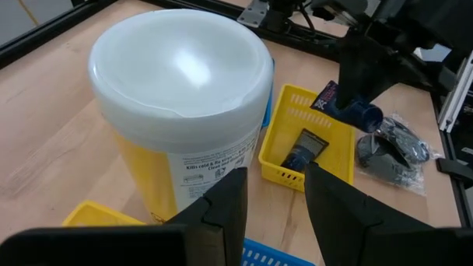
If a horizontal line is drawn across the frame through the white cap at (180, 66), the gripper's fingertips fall below it.
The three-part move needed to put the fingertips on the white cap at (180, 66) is 2 inches to the left, 2 inches up and 2 inches forward.
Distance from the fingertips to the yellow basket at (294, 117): 12 inches.
